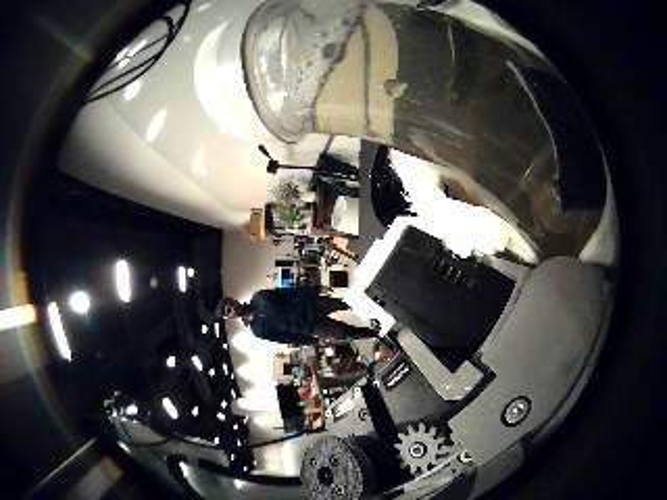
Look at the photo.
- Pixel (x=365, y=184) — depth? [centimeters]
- Around 71.6 cm.
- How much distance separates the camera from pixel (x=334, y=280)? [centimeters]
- It's about 293.6 cm away.
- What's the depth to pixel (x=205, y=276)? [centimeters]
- Estimated at 452.0 cm.
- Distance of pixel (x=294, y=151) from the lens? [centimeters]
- Roughly 96.3 cm from the viewpoint.
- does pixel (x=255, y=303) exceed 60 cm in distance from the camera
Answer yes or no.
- Yes
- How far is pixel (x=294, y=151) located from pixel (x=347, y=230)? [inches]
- My estimate is 27.0 in.
